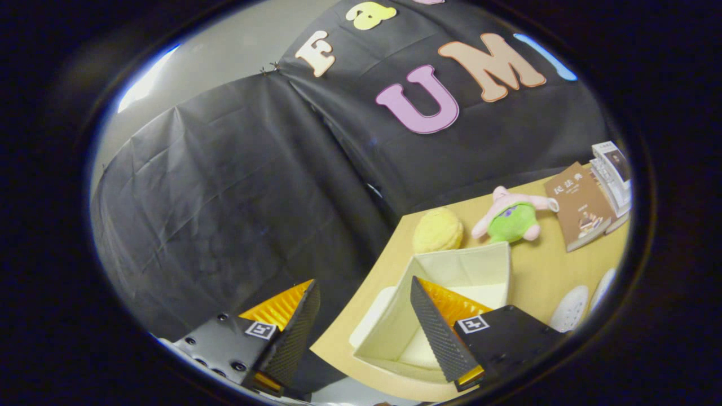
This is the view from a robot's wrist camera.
what depth is the point at [258, 162] at
Give it in m. A rough figure will do. Format: JSON Answer: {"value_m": 0.67}
The point at [505, 275] or the point at [333, 197]: which one is farther away from the camera? Format: JSON Answer: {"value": "point at [333, 197]"}
What is the distance between the point at [258, 162] and the point at [499, 251], measured point to point? Give it in m. A rough figure will do. Format: JSON Answer: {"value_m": 0.85}
